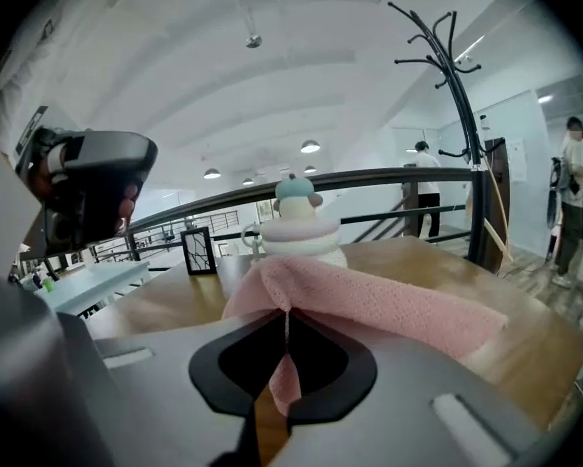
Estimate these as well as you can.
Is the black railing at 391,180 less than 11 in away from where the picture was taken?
no
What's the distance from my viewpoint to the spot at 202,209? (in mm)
That's 784 mm.
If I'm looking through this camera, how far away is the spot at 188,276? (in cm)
It's about 45 cm away.
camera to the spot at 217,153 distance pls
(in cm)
I'd estimate 496 cm.
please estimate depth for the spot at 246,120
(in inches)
It's 143 in away.
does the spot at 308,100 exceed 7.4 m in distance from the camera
no
